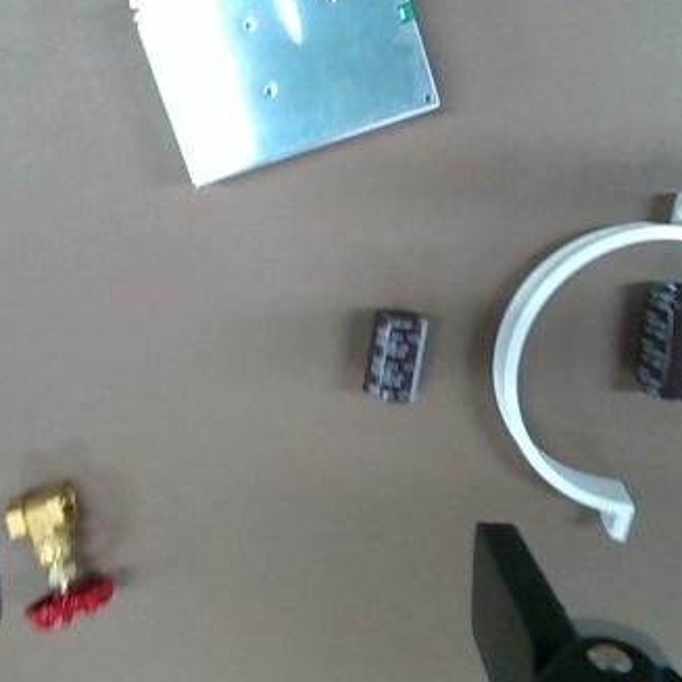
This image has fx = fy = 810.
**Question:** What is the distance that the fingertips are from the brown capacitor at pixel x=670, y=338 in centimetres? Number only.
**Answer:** 34.8

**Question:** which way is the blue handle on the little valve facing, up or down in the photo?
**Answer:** the valve's handle is actually red, not blue, and it's at the lower end of the valve.

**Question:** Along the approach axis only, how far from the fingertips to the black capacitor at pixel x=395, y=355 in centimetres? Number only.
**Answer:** 27.3

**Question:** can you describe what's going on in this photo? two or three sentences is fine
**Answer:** a few hardware and electronic parts are spread out on a plain brownish-grey surface. there's a shiny metal plate at the top, a small brass valve with a red handle on the left, a dark capacitor near the middle, and a curved white band on the right with another dark capacitor beside it. part of a black gripper shows at the bottom right.

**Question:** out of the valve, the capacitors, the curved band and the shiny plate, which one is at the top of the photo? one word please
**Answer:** plate

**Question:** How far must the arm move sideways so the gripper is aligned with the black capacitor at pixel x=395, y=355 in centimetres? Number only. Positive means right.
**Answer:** 6.9

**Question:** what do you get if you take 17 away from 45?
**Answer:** 45 minus 17 is 28.

